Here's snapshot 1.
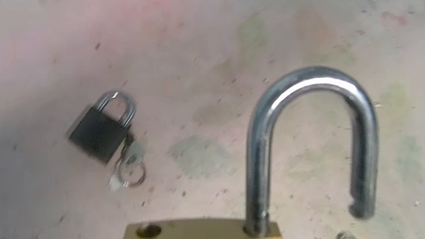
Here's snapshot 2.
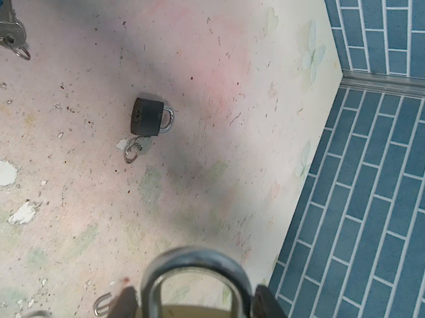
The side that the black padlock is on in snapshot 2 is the left.
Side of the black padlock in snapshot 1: left.
